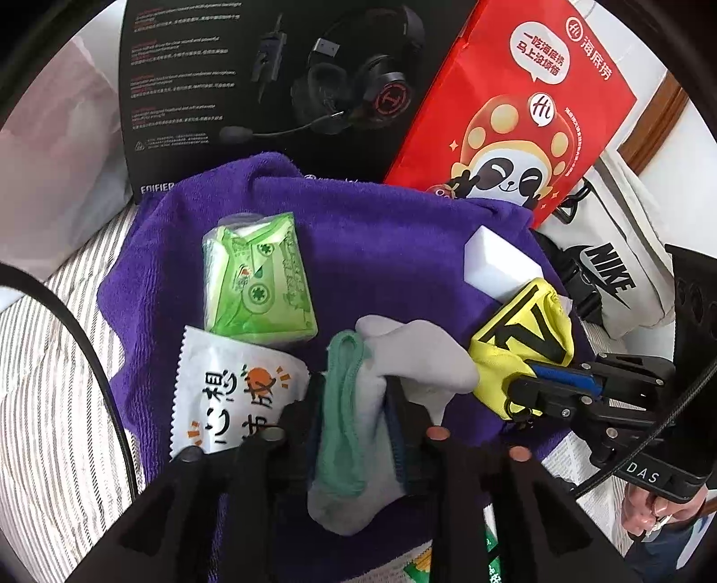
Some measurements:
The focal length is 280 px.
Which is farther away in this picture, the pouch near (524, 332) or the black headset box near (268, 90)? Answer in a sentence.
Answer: Of the pouch near (524, 332) and the black headset box near (268, 90), the more remote from the camera is the pouch.
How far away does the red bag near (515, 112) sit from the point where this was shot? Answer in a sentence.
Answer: From where the picture was taken, the red bag near (515, 112) is about 15.3 centimeters away.
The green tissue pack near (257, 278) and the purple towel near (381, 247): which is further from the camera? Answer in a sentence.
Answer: Between the purple towel near (381, 247) and the green tissue pack near (257, 278), the one that lies farther from the camera is the purple towel.
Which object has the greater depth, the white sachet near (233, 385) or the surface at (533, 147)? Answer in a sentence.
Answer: Given the white sachet near (233, 385) and the surface at (533, 147), the farther one from the lens is the surface at (533, 147).
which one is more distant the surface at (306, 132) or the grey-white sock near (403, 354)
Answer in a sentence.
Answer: Comparing the grey-white sock near (403, 354) and the surface at (306, 132), the more distant object is the surface at (306, 132).
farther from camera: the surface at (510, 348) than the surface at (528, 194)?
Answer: No
